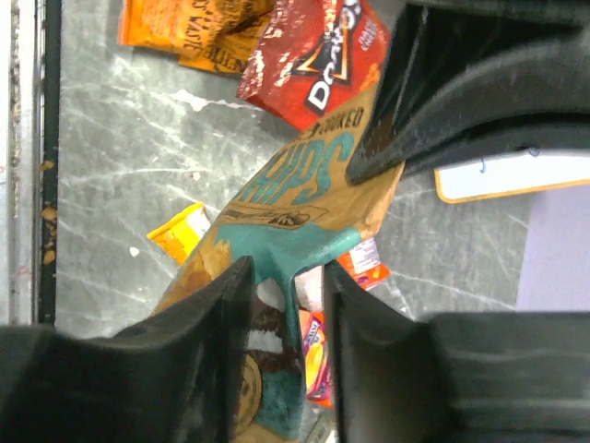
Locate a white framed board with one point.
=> column 510, row 175
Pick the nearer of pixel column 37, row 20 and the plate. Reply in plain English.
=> This photo doesn't show any plate.
